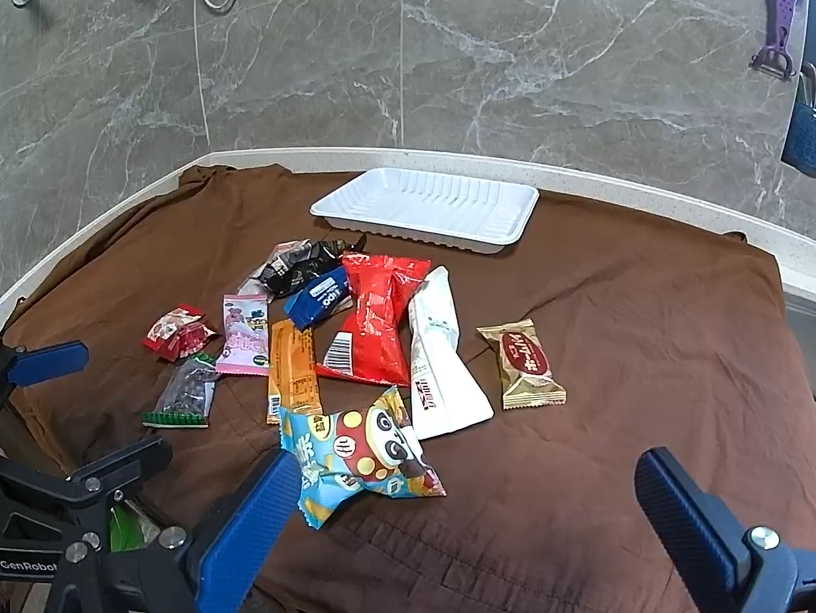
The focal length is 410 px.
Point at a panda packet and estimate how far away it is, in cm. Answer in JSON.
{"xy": [349, 453], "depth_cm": 21.5}
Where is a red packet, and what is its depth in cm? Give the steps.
Pixel: (382, 283)
Edges: (361, 381), (383, 256)
Size in the image = √((383 - 361)² + (381 - 256)²) = 127 px
Physical size ≈ 10.6 cm
Depth = focal length × physical size / size in the image = 410 × 10.6 / 127 = 34.2 cm
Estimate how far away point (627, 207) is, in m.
0.557
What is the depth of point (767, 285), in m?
0.453
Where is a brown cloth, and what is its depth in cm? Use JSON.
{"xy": [533, 580], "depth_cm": 20.6}
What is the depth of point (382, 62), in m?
0.514
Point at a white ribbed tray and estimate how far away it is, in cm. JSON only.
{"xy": [474, 214], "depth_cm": 55.1}
